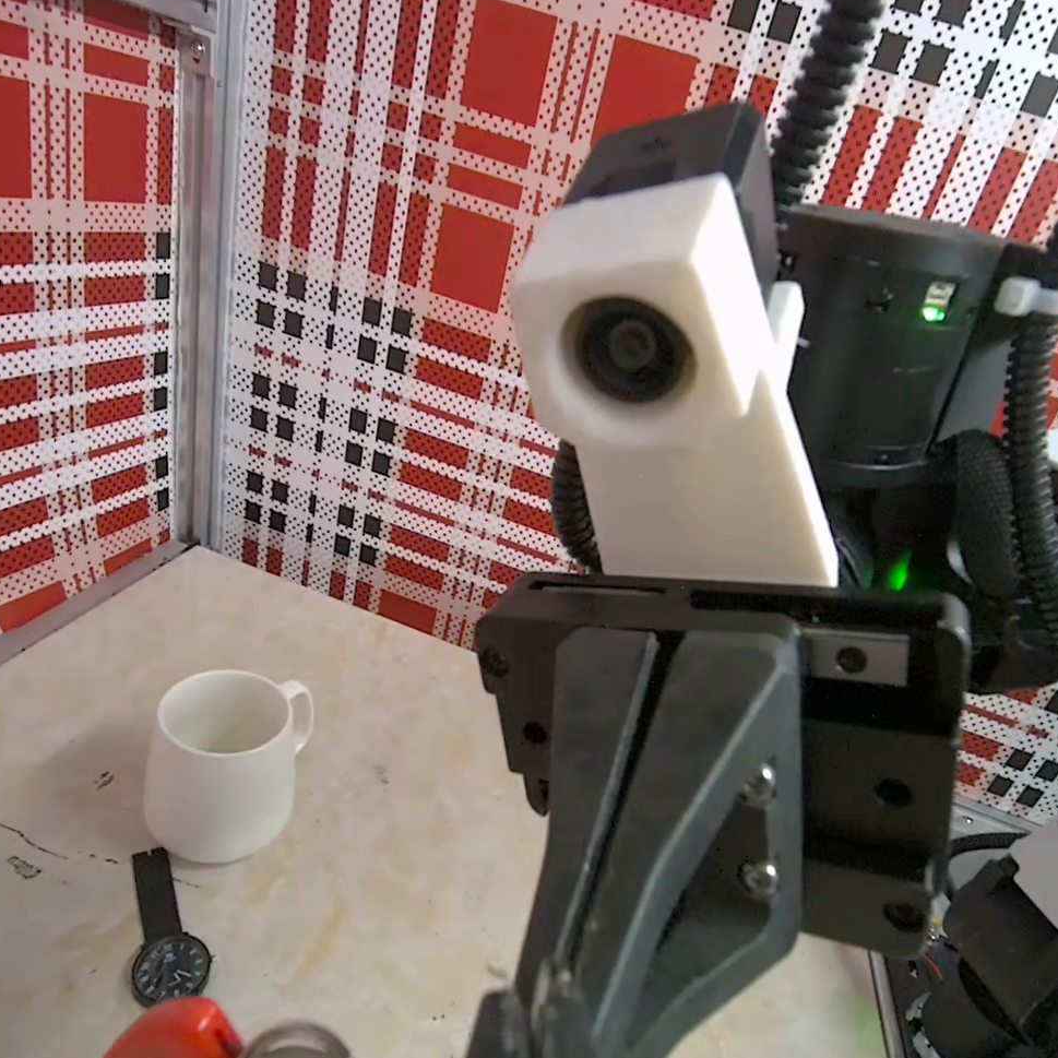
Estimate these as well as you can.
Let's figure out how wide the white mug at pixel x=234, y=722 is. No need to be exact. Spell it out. Three inches.
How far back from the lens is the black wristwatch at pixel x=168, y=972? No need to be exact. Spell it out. Sixteen inches.
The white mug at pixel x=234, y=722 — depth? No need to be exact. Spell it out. Twenty inches.
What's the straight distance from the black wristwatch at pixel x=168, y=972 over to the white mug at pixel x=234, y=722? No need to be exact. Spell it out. Six inches.
